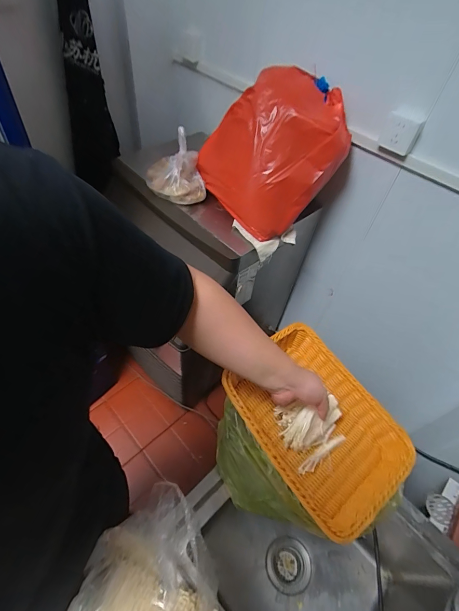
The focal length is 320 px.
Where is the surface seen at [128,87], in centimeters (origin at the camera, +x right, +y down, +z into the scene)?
(-42.9, -92.4, 135.1)

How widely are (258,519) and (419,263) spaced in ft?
3.291

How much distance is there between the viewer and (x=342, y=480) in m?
0.608

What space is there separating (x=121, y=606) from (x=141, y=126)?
5.625 feet

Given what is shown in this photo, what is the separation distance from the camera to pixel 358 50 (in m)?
0.579

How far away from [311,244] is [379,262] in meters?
0.276

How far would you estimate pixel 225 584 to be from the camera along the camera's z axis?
30.84 inches

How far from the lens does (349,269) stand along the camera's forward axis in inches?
52.71

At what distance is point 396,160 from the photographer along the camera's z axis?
957mm

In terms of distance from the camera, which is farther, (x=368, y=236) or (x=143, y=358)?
(x=143, y=358)

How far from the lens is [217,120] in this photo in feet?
4.305

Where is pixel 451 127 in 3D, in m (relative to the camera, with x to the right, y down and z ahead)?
(0.663, -0.532, 0.949)

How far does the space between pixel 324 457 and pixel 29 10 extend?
1538mm

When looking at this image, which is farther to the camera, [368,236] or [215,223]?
[368,236]

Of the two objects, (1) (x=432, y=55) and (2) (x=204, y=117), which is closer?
(1) (x=432, y=55)

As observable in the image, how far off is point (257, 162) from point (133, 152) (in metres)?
0.841

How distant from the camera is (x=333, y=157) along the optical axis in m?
0.915

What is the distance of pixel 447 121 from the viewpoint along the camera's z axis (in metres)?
0.901

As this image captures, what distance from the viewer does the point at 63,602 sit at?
429 millimetres

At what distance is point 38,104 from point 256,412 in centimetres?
132.1

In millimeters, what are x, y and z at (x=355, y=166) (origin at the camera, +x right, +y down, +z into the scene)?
(420, -462, 1059)

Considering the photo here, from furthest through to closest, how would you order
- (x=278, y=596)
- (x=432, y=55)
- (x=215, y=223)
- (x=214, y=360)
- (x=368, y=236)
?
(x=368, y=236) > (x=215, y=223) > (x=278, y=596) > (x=432, y=55) > (x=214, y=360)

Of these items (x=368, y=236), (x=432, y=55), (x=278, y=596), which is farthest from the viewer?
(x=368, y=236)
